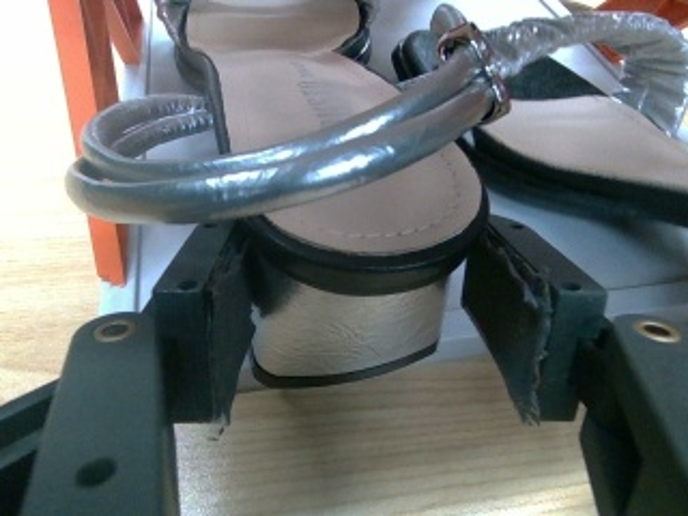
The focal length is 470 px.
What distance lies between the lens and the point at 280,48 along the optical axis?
0.185 metres

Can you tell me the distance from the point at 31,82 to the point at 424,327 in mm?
197

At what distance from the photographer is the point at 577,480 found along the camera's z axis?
125mm

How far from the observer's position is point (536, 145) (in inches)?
6.51

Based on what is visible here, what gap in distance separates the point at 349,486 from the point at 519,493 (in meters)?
0.044

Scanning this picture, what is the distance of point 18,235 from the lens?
14.6 centimetres

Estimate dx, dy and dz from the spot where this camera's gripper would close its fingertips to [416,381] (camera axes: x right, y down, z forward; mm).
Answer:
(20, 40, 28)

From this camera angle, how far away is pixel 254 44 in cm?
18.5

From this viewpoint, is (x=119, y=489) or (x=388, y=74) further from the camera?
(x=388, y=74)

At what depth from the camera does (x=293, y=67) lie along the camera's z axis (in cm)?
14.5

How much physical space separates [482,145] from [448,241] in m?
0.100

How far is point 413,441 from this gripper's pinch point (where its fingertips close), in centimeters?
5.9

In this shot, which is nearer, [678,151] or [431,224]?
[431,224]

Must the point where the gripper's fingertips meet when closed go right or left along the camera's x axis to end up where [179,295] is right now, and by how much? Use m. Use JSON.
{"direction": "left", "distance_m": 0.027}

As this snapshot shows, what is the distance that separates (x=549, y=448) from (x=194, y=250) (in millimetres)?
109

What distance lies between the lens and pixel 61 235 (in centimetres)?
14.9

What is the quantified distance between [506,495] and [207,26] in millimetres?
197

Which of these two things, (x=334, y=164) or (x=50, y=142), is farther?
(x=50, y=142)

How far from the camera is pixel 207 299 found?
0.243ft

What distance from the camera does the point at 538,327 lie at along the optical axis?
78 mm

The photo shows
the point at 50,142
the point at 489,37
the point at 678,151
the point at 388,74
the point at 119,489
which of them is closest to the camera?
the point at 119,489

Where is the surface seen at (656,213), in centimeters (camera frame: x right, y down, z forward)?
(8.3, -1.2, 12.5)

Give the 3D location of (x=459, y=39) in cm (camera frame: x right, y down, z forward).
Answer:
(2.4, -4.6, 9.8)

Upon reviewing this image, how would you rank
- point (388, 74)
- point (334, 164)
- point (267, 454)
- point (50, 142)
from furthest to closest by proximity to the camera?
point (388, 74), point (50, 142), point (267, 454), point (334, 164)

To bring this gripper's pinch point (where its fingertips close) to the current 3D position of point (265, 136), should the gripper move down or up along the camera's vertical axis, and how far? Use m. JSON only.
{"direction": "up", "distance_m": 0.022}

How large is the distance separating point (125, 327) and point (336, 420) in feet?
0.232

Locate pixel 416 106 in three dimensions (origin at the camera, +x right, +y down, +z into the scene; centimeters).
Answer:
(1.3, -2.7, 8.5)
